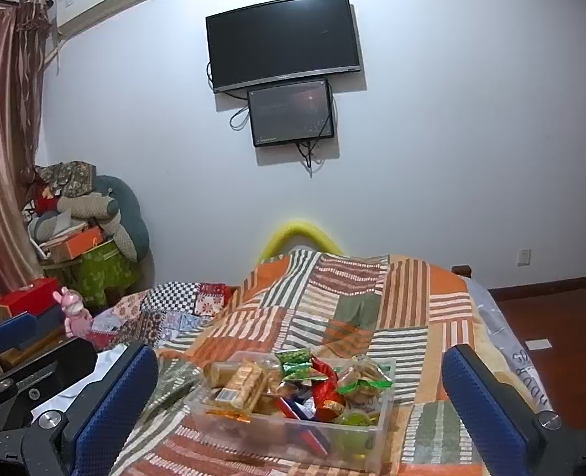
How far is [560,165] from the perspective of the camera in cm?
141.3

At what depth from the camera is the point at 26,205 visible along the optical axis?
1.655 meters

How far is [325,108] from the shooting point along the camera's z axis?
148.7 cm

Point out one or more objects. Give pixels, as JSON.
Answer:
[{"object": "clear plastic box", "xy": [253, 432]}]

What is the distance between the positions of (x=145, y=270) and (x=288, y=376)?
1803 millimetres

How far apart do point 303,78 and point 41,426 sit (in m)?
1.637

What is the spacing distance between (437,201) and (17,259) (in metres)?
2.251

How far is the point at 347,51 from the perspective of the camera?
4.608ft

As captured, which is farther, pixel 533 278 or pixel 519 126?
pixel 533 278

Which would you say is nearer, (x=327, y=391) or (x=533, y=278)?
(x=327, y=391)

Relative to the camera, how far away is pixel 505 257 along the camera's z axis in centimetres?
161.0

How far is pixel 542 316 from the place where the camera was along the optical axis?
4.674 ft

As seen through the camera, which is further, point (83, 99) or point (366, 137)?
point (83, 99)

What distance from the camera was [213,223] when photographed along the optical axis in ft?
5.942

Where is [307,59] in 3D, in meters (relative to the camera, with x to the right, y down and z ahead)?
(0.065, -0.834, 1.439)

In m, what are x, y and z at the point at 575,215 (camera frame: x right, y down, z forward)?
(1.614, -0.152, 1.464)

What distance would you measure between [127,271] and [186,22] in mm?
1415

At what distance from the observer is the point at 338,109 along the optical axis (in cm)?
155.1
